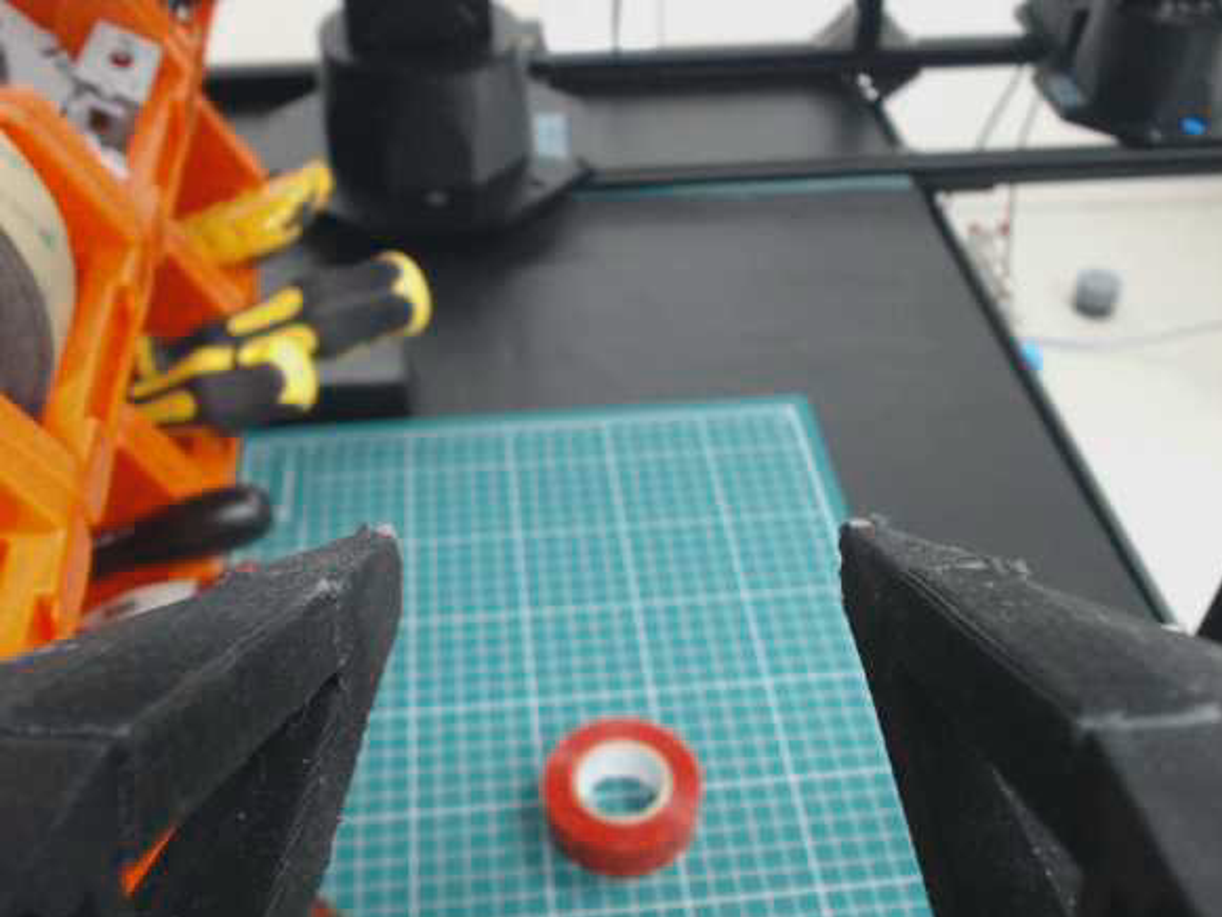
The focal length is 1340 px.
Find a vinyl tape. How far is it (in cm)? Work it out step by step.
Position in the image: (34, 240)
Endpoints: (38, 177), (38, 411)
Apparent size = 411 - 177 = 234 px
True size ≈ 5.2 cm
Depth = focal length · true size / apparent size = 1340 · 5.2 / 234 = 29.8 cm
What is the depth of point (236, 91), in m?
0.944
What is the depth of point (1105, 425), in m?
1.929
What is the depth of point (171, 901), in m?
0.124
